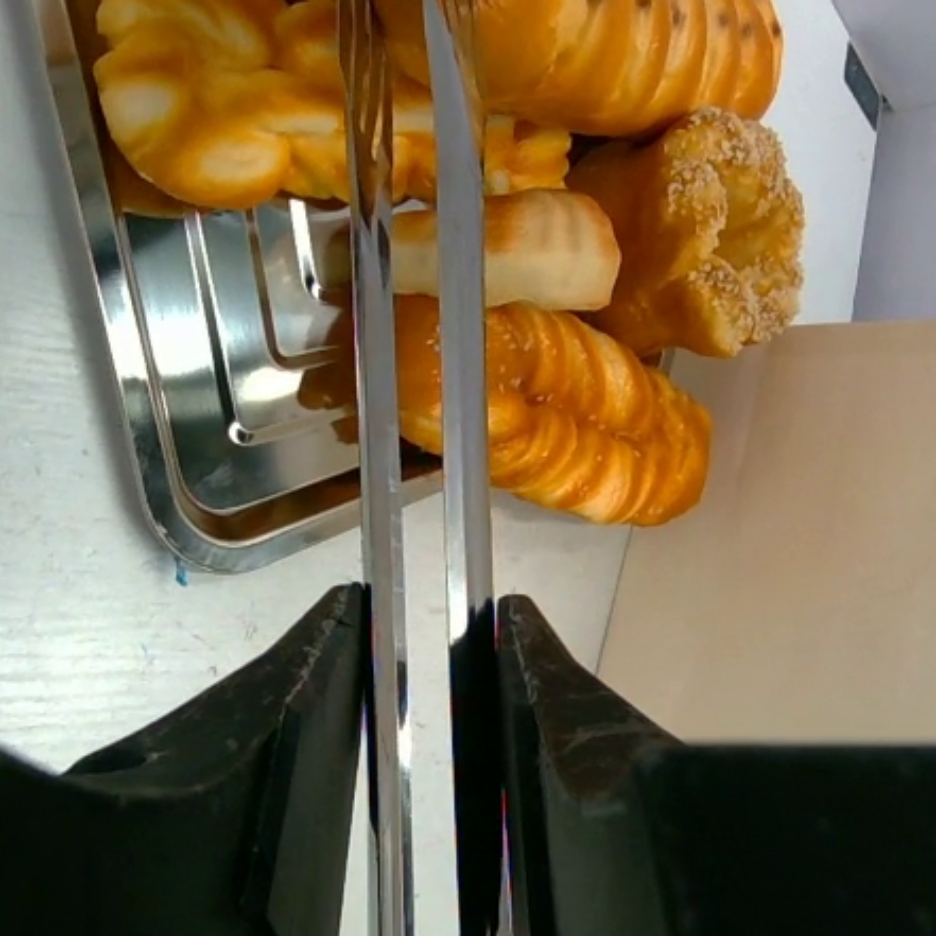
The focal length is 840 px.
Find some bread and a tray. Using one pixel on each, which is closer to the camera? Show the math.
Bread: pixel (703, 206), depth ≈ 35.7 cm
Tray: pixel (221, 313), depth ≈ 28.3 cm
Depths: 28.3 < 35.7
Answer: tray
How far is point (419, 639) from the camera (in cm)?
38.1
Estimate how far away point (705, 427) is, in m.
0.45
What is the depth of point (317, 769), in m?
0.10
